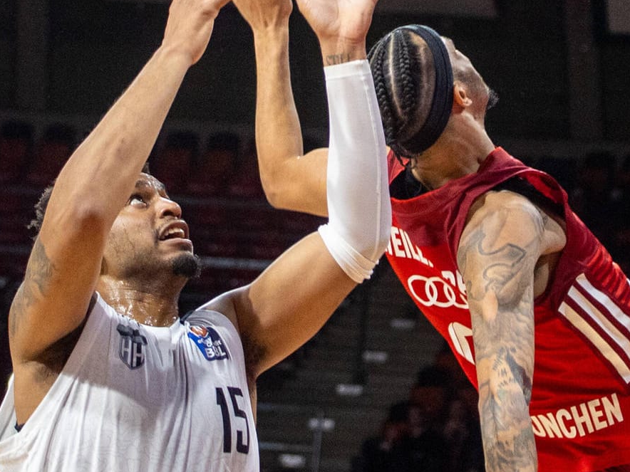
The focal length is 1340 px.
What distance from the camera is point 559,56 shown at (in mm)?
19499

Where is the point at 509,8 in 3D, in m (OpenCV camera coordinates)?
(2.83, -3.31, 19.49)

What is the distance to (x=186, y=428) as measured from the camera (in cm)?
309

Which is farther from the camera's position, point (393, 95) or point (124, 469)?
point (393, 95)

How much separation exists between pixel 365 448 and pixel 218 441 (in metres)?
9.17

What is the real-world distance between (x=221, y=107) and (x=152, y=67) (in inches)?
684

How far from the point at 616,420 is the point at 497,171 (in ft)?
2.94

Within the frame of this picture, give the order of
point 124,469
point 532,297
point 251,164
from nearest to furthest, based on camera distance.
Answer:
point 124,469 < point 532,297 < point 251,164

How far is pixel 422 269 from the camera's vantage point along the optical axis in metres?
4.05

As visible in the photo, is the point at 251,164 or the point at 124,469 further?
the point at 251,164

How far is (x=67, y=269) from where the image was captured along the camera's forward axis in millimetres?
2842

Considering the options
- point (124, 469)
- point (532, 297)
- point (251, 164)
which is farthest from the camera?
point (251, 164)

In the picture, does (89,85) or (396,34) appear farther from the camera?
(89,85)

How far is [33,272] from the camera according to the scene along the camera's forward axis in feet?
9.50

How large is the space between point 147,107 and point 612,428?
1.99 metres

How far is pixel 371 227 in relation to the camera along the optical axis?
3265 mm

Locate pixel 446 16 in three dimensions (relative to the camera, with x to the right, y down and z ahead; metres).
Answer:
(1.91, -3.20, 19.58)

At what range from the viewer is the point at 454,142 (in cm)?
394

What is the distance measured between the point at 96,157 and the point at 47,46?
58.5 ft

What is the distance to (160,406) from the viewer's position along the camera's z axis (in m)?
3.08

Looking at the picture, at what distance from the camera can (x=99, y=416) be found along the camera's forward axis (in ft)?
9.88

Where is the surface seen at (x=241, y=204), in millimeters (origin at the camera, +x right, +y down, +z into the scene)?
(-983, -421, 18148)

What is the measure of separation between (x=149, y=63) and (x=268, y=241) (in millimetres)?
14215
